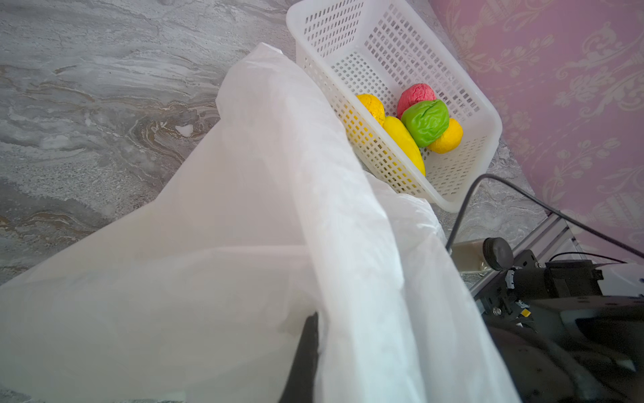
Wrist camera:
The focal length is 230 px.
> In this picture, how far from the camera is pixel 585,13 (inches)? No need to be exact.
19
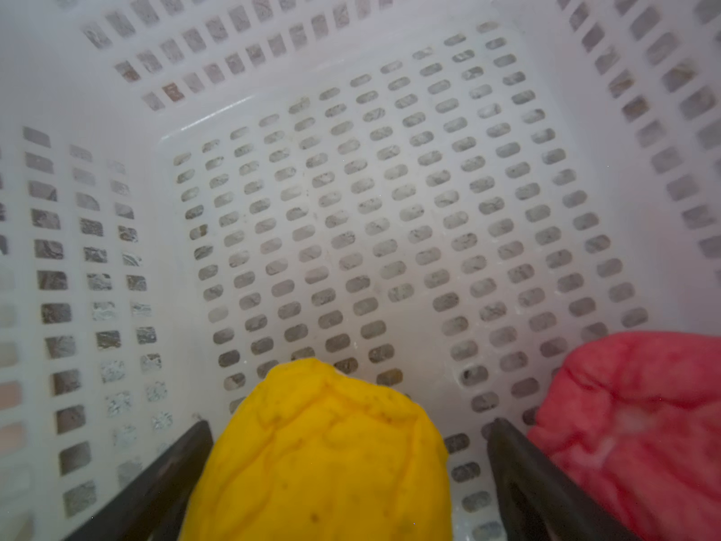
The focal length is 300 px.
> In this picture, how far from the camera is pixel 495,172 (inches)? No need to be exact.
5
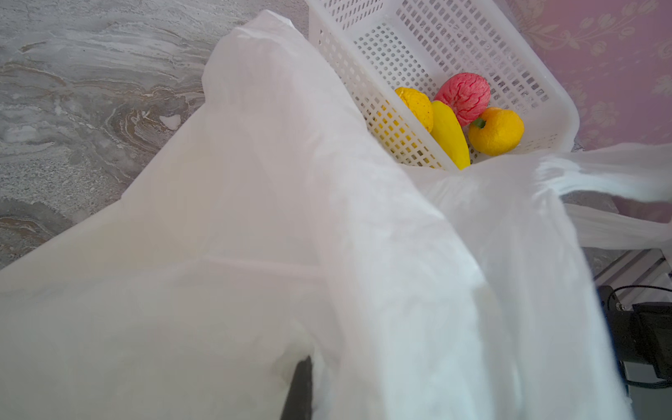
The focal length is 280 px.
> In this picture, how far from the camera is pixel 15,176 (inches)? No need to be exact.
9
